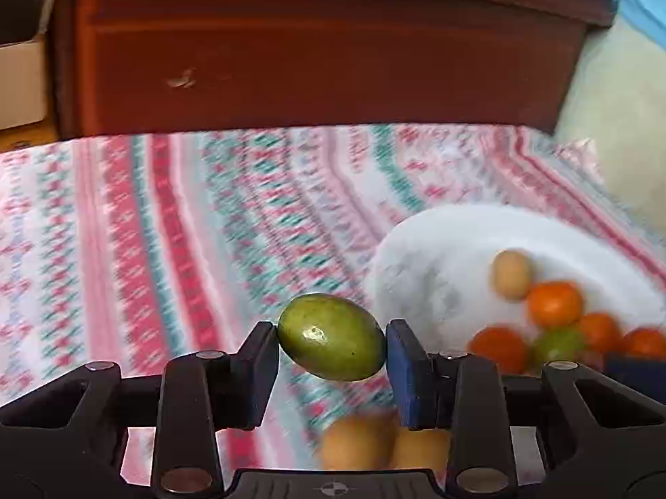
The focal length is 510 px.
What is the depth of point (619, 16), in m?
0.414
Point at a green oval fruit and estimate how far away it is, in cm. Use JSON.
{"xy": [325, 332], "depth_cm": 14.6}
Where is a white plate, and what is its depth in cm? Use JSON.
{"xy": [430, 268], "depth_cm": 28.6}
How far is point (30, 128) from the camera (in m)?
0.371
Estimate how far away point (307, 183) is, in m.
0.339
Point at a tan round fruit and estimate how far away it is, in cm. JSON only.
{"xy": [513, 271], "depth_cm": 27.0}
